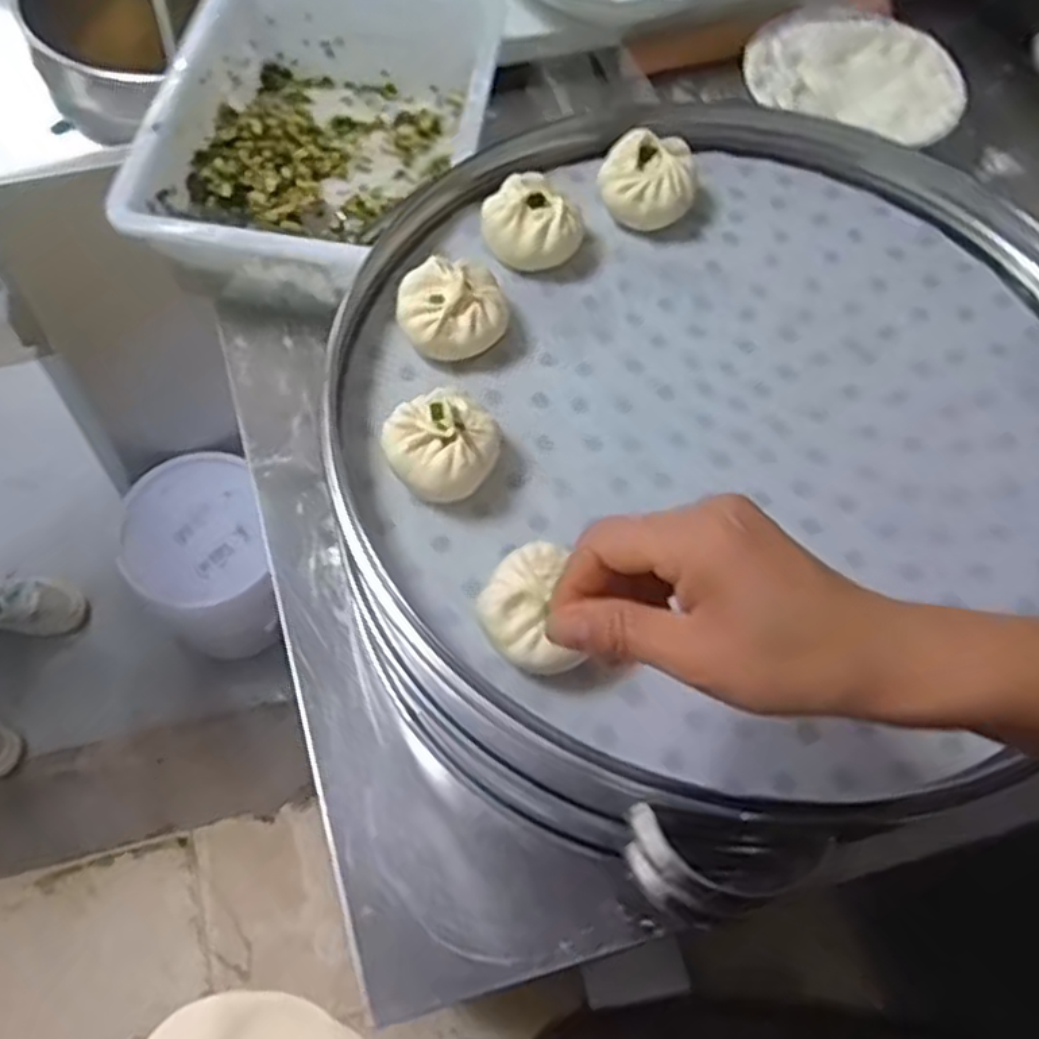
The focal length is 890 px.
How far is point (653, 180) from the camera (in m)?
0.60
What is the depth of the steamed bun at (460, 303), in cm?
57.1
